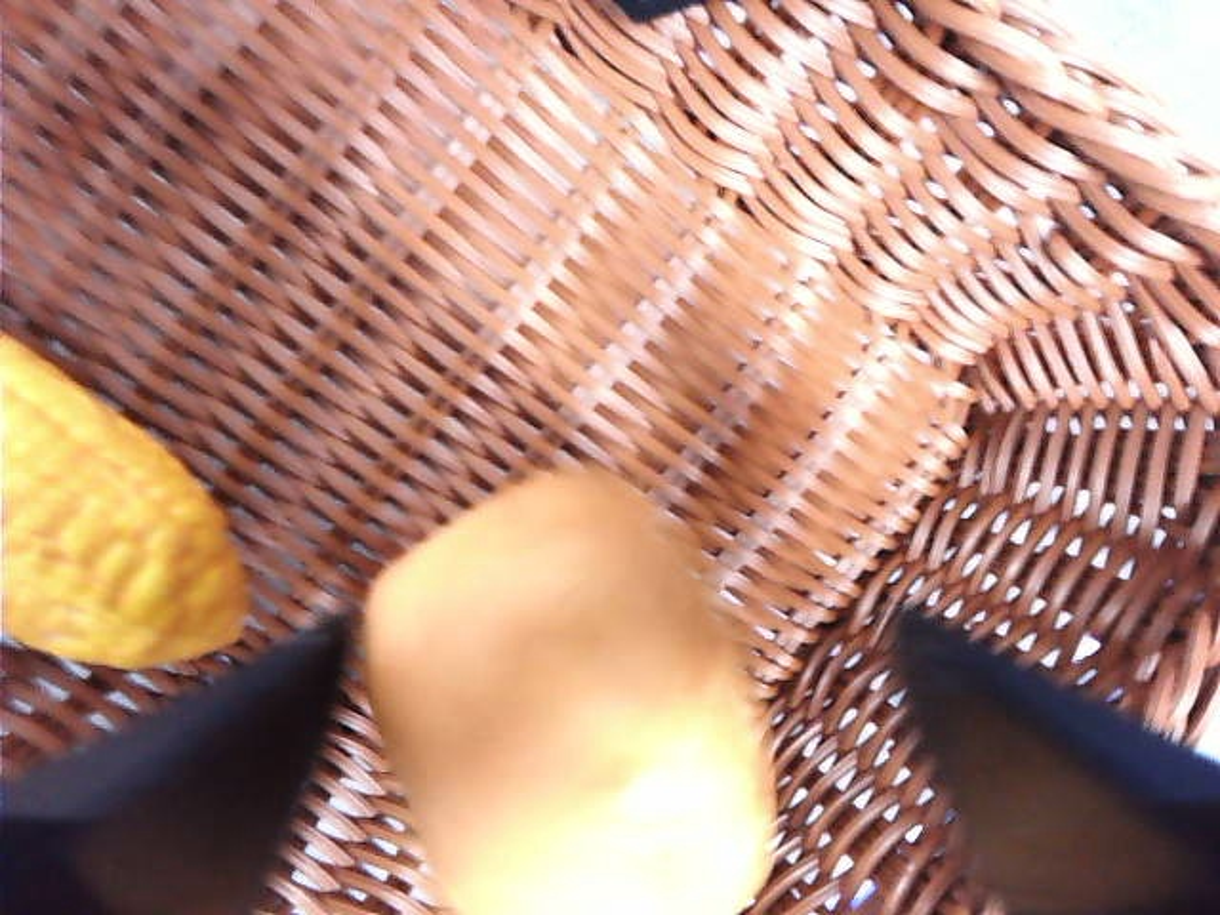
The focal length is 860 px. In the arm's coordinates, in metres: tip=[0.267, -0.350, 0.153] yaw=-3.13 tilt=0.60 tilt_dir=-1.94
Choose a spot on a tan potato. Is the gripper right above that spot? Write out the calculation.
Tan potato: pixel (574, 708)
Going straight down, the gripper lands at: (623, 633)
Offset right in the picture ≈ -0.013 m
Offset up in the picture ≈ -0.009 m
Picture right, in the arm's axes = (cos(yaw), sin(yaw)) = (cos(-3.13), sin(-3.13)) = (-1.000, -0.012)
Picture up, in the arm's axes = (-sin(yaw), cos(yaw)) = (0.012, -1.000)
Move = offset right · picture right + offset up · picture up = -0.013 · (-1.000, -0.012) + (-0.009) · (0.012, -1.000) = (0.013, 0.009) m
Target = tip + move = (0.267, -0.350) + (0.013, 0.009) = (0.280, -0.341) m
Length of the move = √(0.013² + 0.009²) = 0.016 m
Lined up (within 0.02 m)? 0.016 < 0.02, so yes
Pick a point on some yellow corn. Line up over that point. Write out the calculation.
Yellow corn: pixel (105, 517)
Going straight down, the gripper lands at: (623, 633)
Offset right in the picture ≈ -0.081 m
Offset up in the picture ≈ 0.019 m
Picture right, in the arm's axes = (cos(yaw), sin(yaw)) = (cos(-3.13), sin(-3.13)) = (-1.000, -0.012)
Picture up, in the arm's axes = (-sin(yaw), cos(yaw)) = (0.012, -1.000)
Move = offset right · picture right + offset up · picture up = -0.081 · (-1.000, -0.012) + 0.019 · (0.012, -1.000) = (0.081, -0.018) m
Target = tip + move = (0.267, -0.350) + (0.081, -0.018) = (0.348, -0.368) m
Length of the move = √(0.081² + (-0.018)²) = 0.083 m
Lined up already (within 0.02 m)? 0.083 ≥ 0.02, so no
